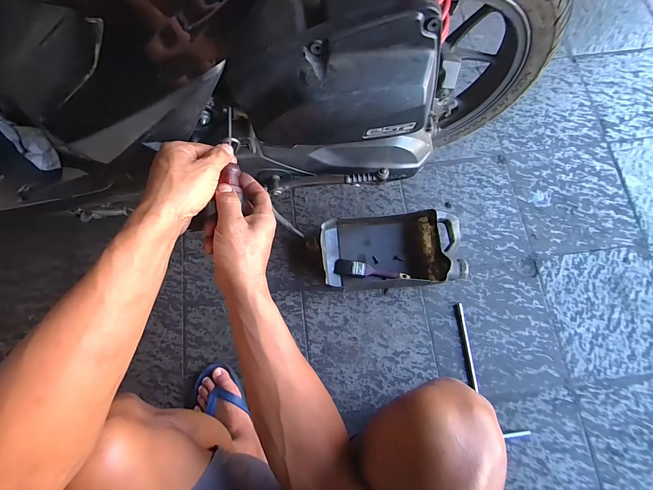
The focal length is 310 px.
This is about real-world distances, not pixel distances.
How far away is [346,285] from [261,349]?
0.444 meters

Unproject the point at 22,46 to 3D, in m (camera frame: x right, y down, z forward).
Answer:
(-0.281, -0.183, 0.284)

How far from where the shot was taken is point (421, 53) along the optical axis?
13.89 inches

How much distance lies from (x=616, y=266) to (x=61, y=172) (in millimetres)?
1193

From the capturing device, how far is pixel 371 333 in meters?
0.738

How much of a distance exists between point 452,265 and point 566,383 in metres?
0.383

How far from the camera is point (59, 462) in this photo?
25.1 cm

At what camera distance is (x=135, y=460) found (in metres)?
0.319

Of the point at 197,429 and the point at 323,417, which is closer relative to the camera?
the point at 323,417

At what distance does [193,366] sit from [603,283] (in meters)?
1.018

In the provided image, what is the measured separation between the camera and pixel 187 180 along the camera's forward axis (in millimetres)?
318

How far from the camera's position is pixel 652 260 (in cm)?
77.7

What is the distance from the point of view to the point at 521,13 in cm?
45.8

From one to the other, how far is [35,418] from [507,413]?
81.4 cm

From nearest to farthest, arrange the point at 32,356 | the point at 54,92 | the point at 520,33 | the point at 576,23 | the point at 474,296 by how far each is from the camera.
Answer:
1. the point at 32,356
2. the point at 54,92
3. the point at 520,33
4. the point at 474,296
5. the point at 576,23

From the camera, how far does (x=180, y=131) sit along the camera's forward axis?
0.364 metres

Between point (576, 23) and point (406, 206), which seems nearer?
point (406, 206)

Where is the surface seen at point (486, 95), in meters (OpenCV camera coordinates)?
(0.331, -0.309, 0.636)

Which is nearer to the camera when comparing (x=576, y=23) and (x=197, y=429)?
(x=197, y=429)

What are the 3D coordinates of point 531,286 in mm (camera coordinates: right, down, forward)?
(507, 102, 761)

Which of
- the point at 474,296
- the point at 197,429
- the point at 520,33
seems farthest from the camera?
the point at 474,296

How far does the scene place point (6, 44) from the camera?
288mm

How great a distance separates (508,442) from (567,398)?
0.169 m
